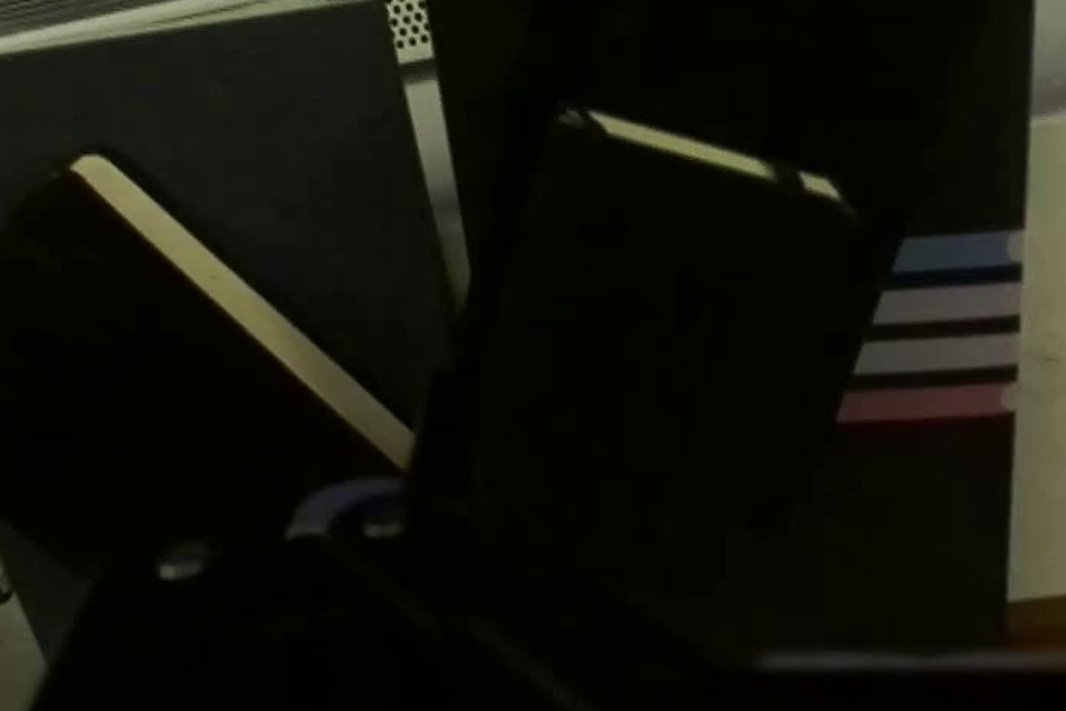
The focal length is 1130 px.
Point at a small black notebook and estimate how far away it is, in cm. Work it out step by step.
Position in the image: (683, 300)
Opposite edges: (493, 312), (834, 416)
Span in the image = √((834 - 493)² + (416 - 312)²) = 357 px
Physical span ≈ 8.2 cm
Depth = focal length · physical span / span in the image = 1130 · 8.2 / 357 = 26.0 cm
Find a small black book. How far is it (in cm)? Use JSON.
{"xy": [103, 385], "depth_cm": 27.6}
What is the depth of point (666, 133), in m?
0.239
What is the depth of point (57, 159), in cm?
26.9
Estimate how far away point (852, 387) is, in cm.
28.0
